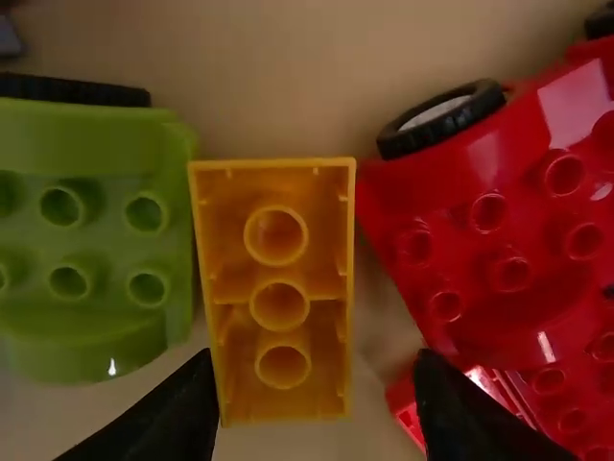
Printing this photo line by line beginning at the top, would the black wheel @ (441, 120) start printing earlier than the yellow block @ (280, 336)?
Yes
Suppose the gripper picks items starting from the bottom of the frame and working up. Which of the black wheel @ (441, 120) or the yellow block @ (280, 336) does it pick second?
The black wheel
If the image were rotated 180 degrees, which side of the yellow block @ (280, 336) would the black wheel @ (441, 120) be on, left or right?
Left
From the camera's view, which of left or right makes the statement 'the yellow block @ (280, 336) lies to the ___ of the black wheel @ (441, 120)' untrue?
Right
